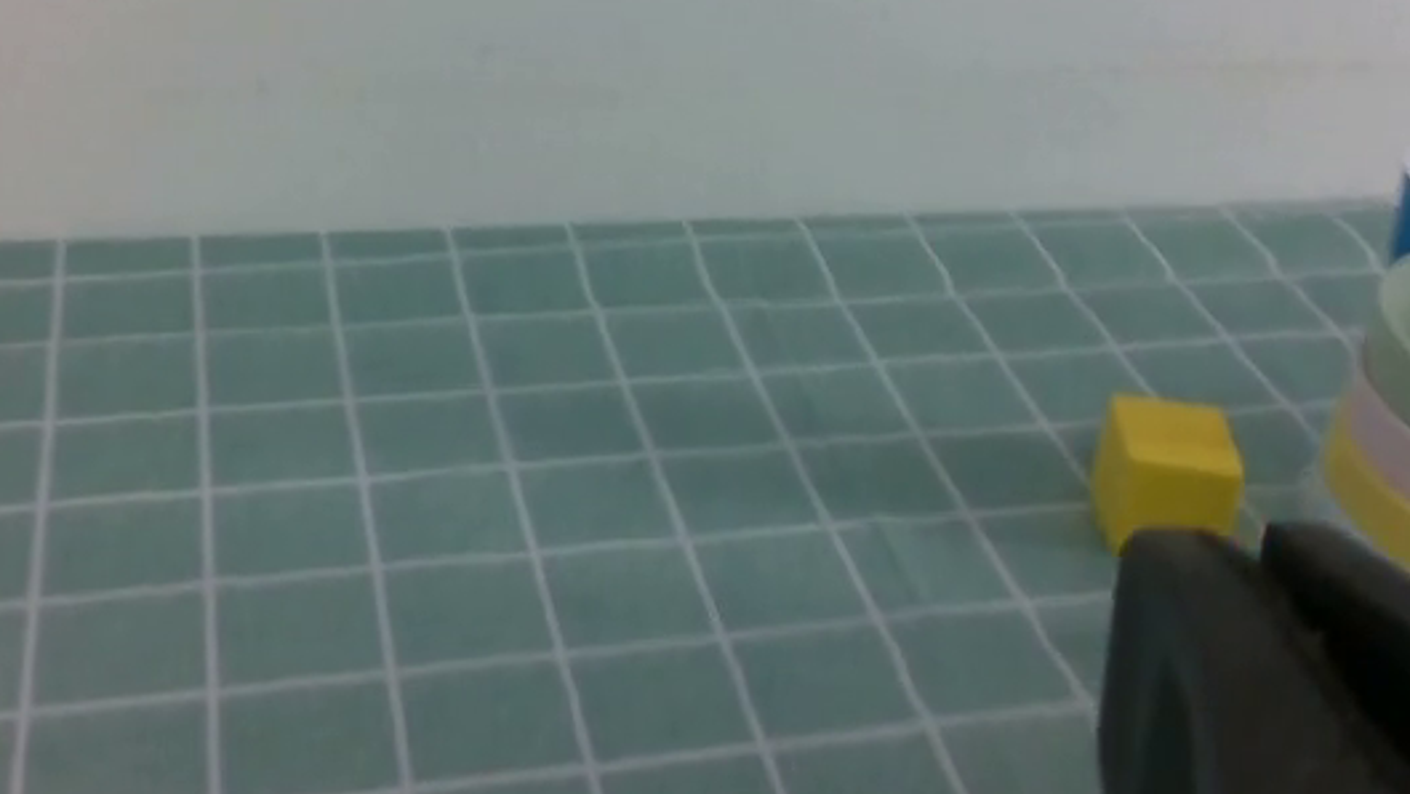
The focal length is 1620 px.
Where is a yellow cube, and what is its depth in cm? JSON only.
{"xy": [1168, 470], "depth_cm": 51.0}
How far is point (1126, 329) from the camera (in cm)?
64.7
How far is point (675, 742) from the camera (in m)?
0.441
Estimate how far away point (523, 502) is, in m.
0.523
